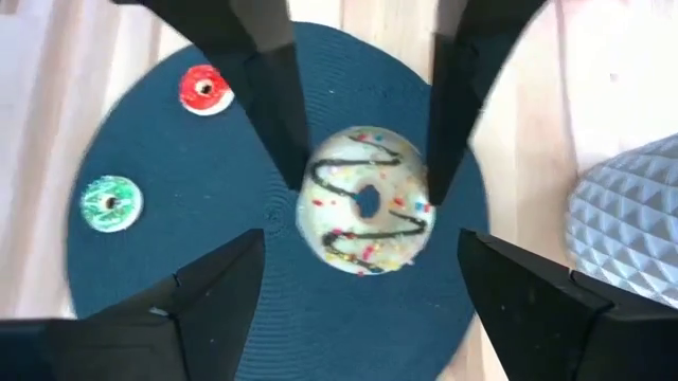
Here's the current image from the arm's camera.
Moving the red donut near (x=206, y=94) away from the photo's centre by pushing: which side is the pusher on, left or right? -> right
Of the cream donut near (x=366, y=157) and the red donut near (x=206, y=94), how many sit further right in the photo than the red donut near (x=206, y=94): one or none? -> one
